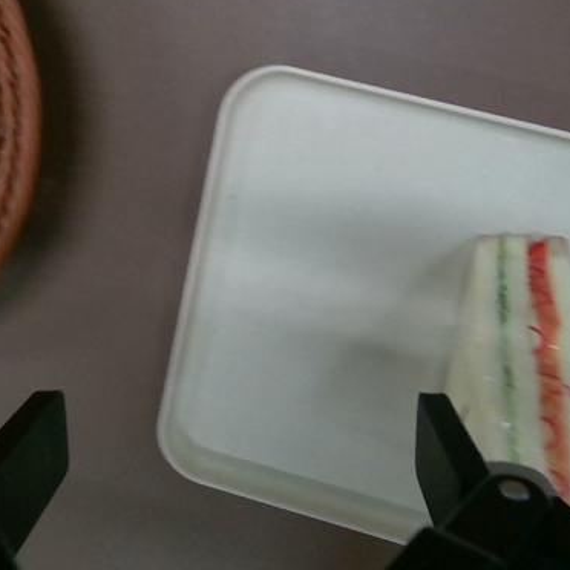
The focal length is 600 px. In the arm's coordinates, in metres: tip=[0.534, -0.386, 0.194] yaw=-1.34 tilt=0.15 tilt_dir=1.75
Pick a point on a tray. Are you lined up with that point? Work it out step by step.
Tray: at (317, 296)
Spot straight below the gripper: (317, 248)
Offset right in the image ≈ 0.000 m
Offset up in the image ≈ -0.029 m
Image right, in the arm's axes = (cos(yaw), sin(yaw)) = (cos(-1.34), sin(-1.34)) = (0.229, -0.973)
Image up, in the arm's axes = (-sin(yaw), cos(yaw)) = (0.973, 0.229)
Move = offset right * image right + offset up * image up = 0.000 * (0.229, -0.973) + (-0.029) * (0.973, 0.229) = (-0.028, -0.007) m
New position = tip + move = (0.534, -0.386) + (-0.028, -0.007) = (0.506, -0.393) m
Length of the move = sqrt((-0.028)^2 + (-0.007)^2) = 0.029 m
Lined up (within 0.02 m)? 0.029 >= 0.02, so no
